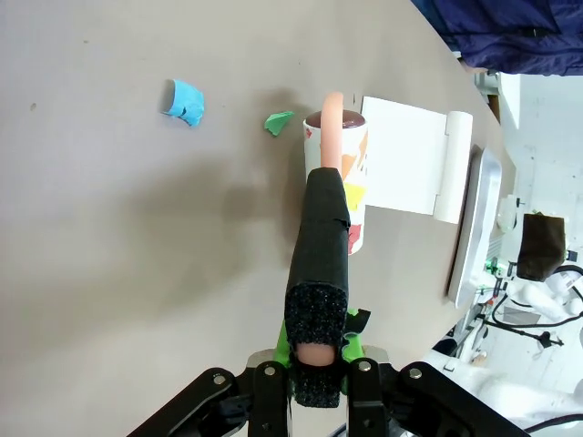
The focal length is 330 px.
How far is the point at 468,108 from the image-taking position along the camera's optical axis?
0.551m

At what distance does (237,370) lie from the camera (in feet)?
0.810

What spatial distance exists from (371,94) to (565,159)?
372.7cm

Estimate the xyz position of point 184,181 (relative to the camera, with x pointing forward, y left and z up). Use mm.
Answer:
(185, 63, 24)

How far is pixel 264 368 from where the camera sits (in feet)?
0.323

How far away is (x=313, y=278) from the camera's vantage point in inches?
3.76

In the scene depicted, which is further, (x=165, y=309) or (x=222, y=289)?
(x=222, y=289)

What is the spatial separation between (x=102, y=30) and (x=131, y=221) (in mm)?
104

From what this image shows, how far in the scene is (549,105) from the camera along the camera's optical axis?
2.681 m

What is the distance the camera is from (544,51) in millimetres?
391

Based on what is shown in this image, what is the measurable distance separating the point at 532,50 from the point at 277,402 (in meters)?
0.642

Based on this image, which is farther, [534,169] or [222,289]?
[534,169]

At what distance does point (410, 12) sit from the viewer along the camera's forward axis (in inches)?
13.11

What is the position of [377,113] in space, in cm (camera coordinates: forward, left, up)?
(29.0, -8.0, 10.3)

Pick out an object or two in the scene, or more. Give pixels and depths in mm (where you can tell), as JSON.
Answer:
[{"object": "stand", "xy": [410, 167], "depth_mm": 295}, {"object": "handle", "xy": [321, 264], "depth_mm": 100}, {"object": "roller", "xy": [332, 137], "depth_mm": 165}, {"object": "table", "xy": [138, 274], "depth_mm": 174}, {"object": "tray", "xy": [474, 228]}]

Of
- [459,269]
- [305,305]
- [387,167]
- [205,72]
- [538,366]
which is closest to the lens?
[305,305]

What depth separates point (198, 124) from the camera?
182 mm

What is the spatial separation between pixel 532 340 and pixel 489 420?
3.807m
